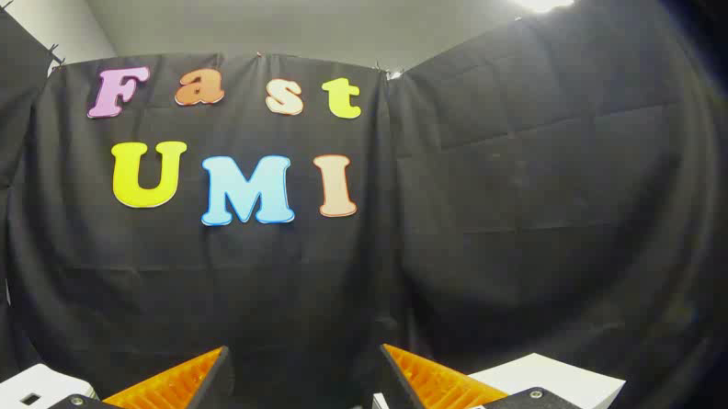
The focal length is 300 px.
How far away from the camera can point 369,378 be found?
3.774ft

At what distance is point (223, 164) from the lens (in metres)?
1.103

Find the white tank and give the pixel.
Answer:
[26, 399]

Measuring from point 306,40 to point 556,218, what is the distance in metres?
2.758

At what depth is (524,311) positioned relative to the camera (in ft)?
2.555

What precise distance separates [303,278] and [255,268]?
193 millimetres

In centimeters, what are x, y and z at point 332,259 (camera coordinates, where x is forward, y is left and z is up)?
(118.0, 12.4, -25.2)

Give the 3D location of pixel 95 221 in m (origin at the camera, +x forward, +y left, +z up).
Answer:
(0.815, 1.019, -0.052)

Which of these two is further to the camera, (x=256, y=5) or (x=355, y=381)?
(x=256, y=5)

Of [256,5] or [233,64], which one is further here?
[256,5]

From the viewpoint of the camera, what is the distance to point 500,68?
0.993 meters

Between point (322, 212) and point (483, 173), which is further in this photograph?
point (322, 212)

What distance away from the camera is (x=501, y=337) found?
2.688 feet

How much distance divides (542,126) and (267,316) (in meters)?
1.237

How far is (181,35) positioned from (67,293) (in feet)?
9.815

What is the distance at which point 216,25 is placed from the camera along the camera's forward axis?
221.8 cm

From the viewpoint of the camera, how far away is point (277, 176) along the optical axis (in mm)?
1182

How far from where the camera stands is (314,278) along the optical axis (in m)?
1.127
